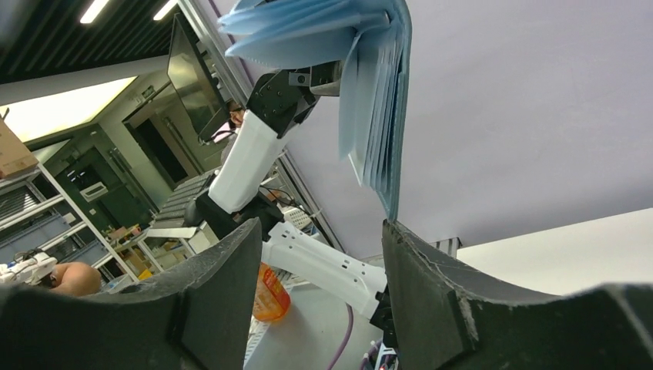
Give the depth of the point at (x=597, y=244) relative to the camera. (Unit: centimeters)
54.4cm
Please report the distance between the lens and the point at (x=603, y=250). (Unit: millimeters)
529mm
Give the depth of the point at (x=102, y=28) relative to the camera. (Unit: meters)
3.185m
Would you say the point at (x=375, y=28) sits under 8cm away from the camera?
No
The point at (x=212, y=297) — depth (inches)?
3.2in
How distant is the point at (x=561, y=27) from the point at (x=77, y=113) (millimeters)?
5358mm
